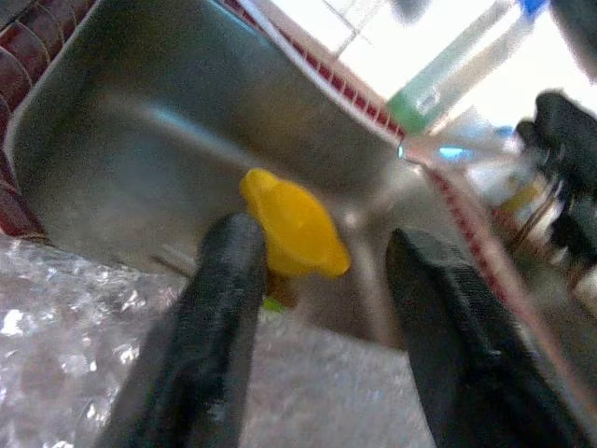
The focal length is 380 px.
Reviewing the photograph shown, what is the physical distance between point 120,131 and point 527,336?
0.371m

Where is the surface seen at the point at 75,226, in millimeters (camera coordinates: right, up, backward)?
(-169, -2, -281)

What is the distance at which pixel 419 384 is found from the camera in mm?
76

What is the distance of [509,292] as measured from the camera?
403 mm

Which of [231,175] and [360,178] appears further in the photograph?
[360,178]

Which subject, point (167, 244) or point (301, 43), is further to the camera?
point (301, 43)

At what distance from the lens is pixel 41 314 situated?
3.32 inches

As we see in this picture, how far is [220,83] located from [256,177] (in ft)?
0.343

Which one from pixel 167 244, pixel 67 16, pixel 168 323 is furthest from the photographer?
pixel 167 244

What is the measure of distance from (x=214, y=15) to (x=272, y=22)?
64 millimetres

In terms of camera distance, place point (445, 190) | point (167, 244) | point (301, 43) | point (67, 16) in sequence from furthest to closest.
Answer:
point (445, 190) → point (301, 43) → point (167, 244) → point (67, 16)

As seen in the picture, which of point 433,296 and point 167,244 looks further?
point 167,244

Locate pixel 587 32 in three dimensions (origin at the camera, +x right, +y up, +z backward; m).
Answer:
(0.359, 0.238, -0.462)

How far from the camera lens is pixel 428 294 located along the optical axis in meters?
0.074

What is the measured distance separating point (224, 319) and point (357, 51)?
0.486 meters

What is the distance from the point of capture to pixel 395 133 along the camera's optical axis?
0.471 metres

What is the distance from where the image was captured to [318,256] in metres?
0.390

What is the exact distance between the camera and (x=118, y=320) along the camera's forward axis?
3.68 inches

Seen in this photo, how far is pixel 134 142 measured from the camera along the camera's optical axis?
14.33 inches

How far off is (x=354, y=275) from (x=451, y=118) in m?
0.269

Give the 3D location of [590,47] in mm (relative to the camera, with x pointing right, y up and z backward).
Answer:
(373, 226, -476)

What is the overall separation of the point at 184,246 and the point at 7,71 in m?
0.225

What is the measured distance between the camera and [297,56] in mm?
380
